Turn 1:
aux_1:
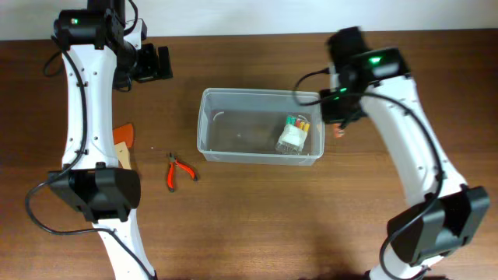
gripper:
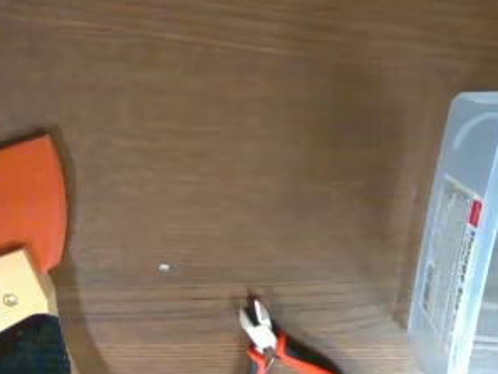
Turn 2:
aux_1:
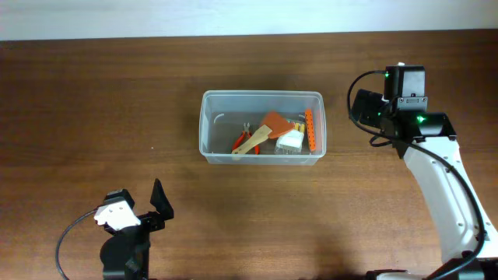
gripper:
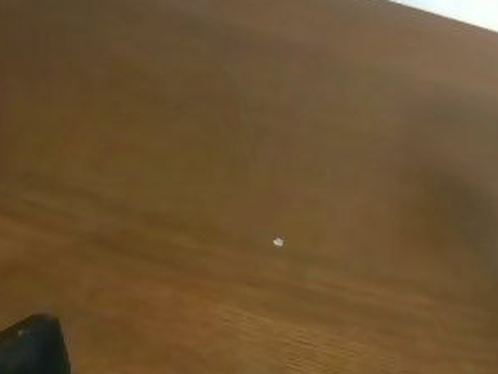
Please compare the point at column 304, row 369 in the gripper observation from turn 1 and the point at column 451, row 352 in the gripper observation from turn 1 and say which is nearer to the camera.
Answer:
the point at column 451, row 352 in the gripper observation from turn 1
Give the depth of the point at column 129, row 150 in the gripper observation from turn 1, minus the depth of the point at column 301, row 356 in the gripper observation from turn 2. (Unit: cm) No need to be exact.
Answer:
5 cm
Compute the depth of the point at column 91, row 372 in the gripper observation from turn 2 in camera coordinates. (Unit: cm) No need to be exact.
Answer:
25 cm
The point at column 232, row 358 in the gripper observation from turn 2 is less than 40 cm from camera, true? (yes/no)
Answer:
yes
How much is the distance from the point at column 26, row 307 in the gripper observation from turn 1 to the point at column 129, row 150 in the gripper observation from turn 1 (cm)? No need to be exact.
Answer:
10 cm
